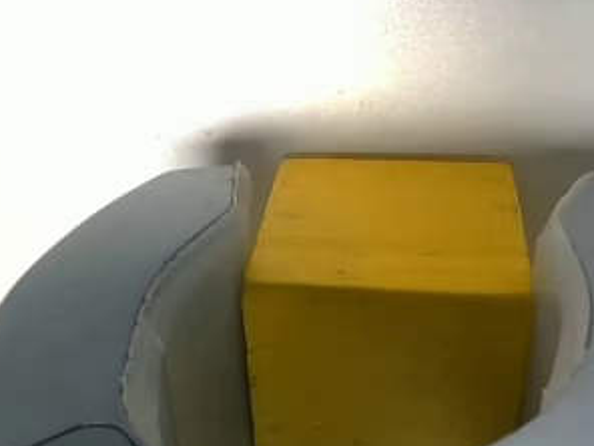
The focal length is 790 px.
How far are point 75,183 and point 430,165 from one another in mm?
71

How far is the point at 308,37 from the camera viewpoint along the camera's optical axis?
0.136m

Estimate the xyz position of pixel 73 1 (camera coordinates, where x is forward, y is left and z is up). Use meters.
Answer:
(0.137, 0.040, 0.039)

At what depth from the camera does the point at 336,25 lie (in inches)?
5.28

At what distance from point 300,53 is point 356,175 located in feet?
0.077

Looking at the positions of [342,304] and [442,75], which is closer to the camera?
[342,304]

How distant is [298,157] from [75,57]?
0.045 meters

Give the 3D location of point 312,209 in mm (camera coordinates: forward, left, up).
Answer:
(126, -2, 2)

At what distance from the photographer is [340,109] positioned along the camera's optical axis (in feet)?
0.465

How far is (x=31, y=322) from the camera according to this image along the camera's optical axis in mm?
88

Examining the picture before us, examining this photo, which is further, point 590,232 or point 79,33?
point 79,33

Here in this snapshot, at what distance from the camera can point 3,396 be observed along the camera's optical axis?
78 millimetres

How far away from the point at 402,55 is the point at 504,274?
4.5cm

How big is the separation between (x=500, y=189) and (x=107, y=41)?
0.241ft

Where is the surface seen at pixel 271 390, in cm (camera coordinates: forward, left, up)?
(11.7, 0.4, -2.5)

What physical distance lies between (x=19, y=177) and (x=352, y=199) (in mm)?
72

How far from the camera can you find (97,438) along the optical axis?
0.073 metres

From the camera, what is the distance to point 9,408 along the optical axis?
7.7 centimetres

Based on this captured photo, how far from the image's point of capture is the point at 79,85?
146 mm

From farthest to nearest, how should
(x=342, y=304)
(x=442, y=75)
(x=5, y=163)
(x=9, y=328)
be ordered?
(x=5, y=163), (x=442, y=75), (x=342, y=304), (x=9, y=328)

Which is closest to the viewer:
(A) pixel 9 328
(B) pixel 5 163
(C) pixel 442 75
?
(A) pixel 9 328

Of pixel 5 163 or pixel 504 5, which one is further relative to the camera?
pixel 5 163

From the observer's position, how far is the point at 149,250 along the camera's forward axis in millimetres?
99
